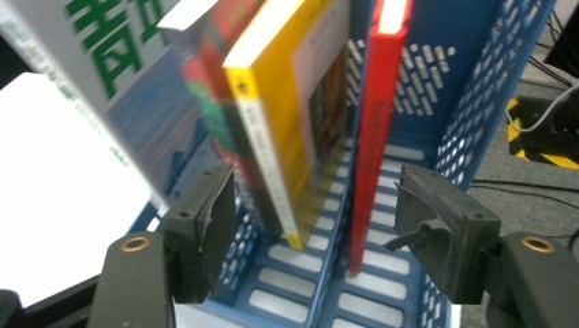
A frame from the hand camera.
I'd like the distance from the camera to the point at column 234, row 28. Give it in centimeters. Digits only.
15.0
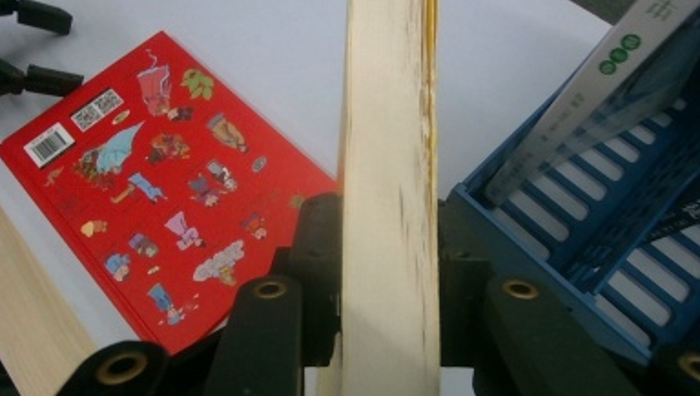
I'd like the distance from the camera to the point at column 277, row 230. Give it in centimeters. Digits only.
29.1
